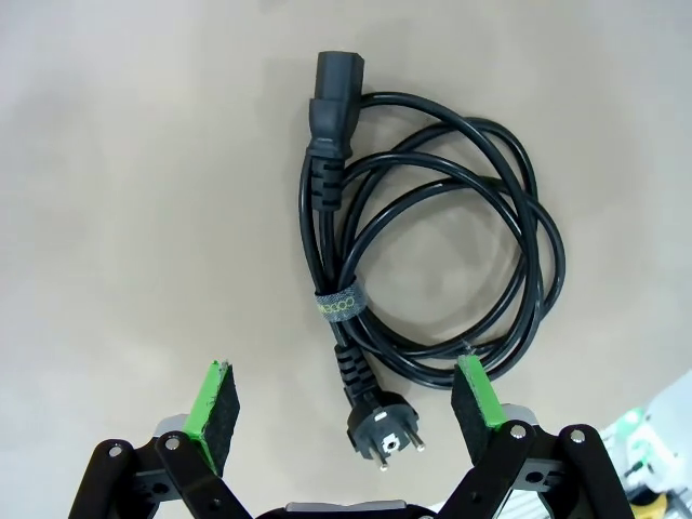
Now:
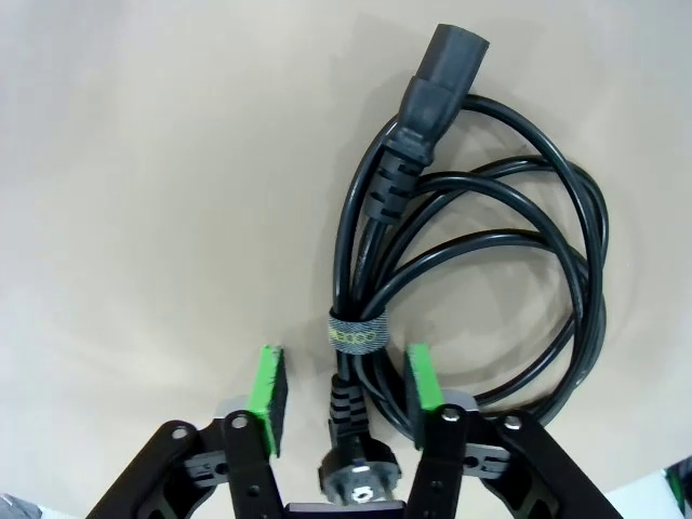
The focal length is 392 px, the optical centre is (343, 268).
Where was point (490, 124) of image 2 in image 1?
[393, 111]
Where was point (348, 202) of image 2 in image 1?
[301, 203]
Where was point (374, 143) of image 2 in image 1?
[305, 155]
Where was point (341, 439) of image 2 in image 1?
[357, 398]
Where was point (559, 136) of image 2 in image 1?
[456, 98]
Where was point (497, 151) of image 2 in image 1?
[408, 129]
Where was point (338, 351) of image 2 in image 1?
[330, 322]
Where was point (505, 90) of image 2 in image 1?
[397, 79]
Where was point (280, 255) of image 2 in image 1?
[267, 260]
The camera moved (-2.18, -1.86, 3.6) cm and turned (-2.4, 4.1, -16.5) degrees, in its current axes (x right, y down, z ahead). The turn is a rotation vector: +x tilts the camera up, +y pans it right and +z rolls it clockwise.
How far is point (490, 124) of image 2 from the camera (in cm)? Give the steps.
In image 1: (393, 111)
Lens distortion: too large to triangulate
Estimated depth: about 12.9 cm
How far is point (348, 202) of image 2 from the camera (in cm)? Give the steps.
In image 1: (301, 203)
Lens distortion: small
With the camera's turn undone = (301, 203) rotated by (2.4, -4.1, 16.5) degrees = (295, 172)
Parallax in x = 295 - 348 = -53 px
Pixels from centre = 295 - 343 = -48 px
Depth = (focal length * move right - pixels from centre * move ahead) / parallax = (392 * (-2.18) - (-48) * 3.6) / (-53) = (-854.56 - (-172.8)) / (-53) = -681.76 / (-53) = 12.9 cm
